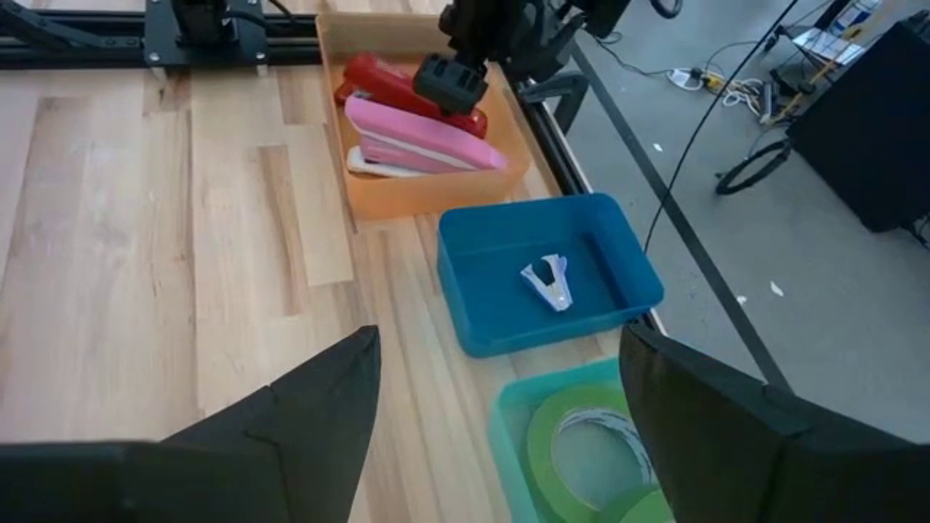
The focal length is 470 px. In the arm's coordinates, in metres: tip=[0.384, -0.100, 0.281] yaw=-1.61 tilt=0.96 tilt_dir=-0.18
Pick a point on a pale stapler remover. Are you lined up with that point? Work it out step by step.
Pale stapler remover: pixel (557, 284)
Where the gripper would land if lowered vertically: (401, 503)
Offset right in the picture ≈ 0.136 m
Offset up in the picture ≈ 0.195 m
Picture right, in the arm's axes = (cos(yaw), sin(yaw)) = (cos(-1.61), sin(-1.61)) = (-0.039, -0.999)
Picture up, in the arm's axes = (-sin(yaw), cos(yaw)) = (0.999, -0.039)
Move = offset right * picture right + offset up * picture up = 0.136 * (-0.039, -0.999) + 0.195 * (0.999, -0.039) = (0.190, -0.143) m
Goal = tip + move = (0.384, -0.100) + (0.190, -0.143) = (0.574, -0.243) m
Length of the move = sqrt(0.190^2 + (-0.143)^2) = 0.238 m
Lined up (within 0.02 m)? 0.238 >= 0.02, so no
